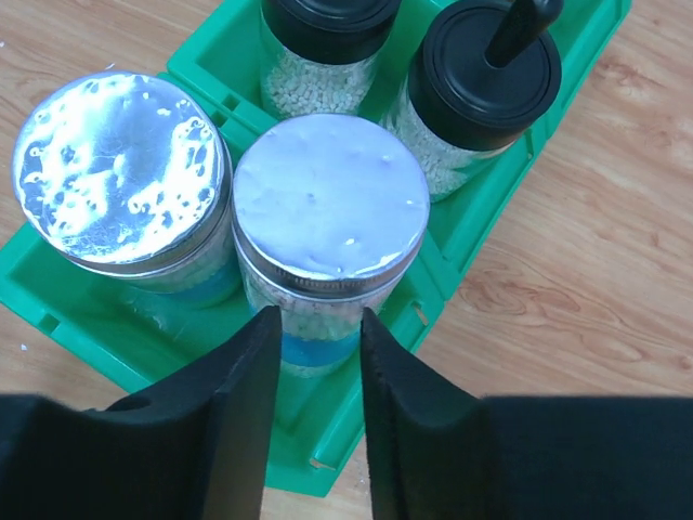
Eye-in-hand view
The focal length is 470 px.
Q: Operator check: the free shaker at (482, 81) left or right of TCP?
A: right
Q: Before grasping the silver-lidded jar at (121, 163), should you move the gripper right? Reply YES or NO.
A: NO
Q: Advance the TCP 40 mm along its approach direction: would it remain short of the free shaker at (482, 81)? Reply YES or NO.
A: YES
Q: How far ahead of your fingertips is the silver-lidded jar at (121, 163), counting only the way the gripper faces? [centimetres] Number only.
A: 1.8
